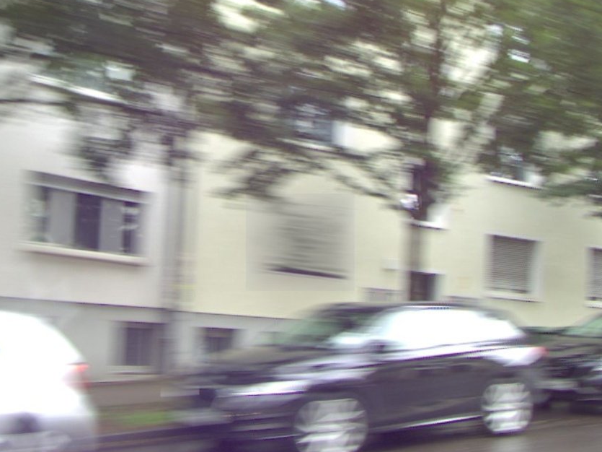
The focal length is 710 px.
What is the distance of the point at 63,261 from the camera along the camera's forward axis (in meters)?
12.3

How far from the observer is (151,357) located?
547 inches

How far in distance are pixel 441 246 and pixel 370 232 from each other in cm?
216

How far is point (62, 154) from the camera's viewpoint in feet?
40.9

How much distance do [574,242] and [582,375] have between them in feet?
37.0

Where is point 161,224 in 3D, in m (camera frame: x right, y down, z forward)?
(-2.79, -0.05, 13.99)

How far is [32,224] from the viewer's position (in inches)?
491

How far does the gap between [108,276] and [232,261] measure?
282cm

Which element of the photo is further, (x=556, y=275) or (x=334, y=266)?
(x=556, y=275)

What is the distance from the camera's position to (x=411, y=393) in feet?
25.0

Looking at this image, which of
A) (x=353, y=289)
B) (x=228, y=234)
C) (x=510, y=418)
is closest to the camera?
(x=510, y=418)

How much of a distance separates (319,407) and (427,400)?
149cm

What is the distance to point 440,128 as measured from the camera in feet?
60.8

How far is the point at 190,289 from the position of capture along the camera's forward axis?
46.5 feet

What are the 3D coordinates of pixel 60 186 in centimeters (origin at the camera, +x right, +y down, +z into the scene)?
(-437, -72, 1251)

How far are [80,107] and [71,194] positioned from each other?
12.9 feet

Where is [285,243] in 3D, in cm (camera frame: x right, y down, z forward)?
(-46, 46, 1970)

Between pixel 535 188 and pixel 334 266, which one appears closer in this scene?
pixel 334 266

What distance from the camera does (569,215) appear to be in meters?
21.0

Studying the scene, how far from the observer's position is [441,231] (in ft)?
59.9

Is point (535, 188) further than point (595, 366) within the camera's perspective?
Yes

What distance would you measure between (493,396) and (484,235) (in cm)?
1116

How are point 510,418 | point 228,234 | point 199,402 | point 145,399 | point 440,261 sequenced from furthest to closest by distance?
1. point 440,261
2. point 228,234
3. point 145,399
4. point 510,418
5. point 199,402
